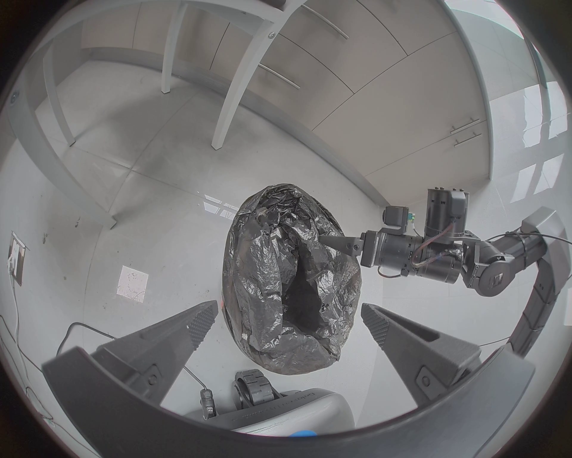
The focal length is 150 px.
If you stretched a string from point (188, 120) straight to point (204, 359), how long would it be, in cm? about 70.8 cm
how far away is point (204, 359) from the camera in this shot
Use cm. about 28.4 cm
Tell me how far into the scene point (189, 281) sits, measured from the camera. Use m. about 0.322 m
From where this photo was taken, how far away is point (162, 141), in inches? about 13.3 in
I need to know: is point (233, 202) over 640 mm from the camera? no
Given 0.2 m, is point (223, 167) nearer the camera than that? no
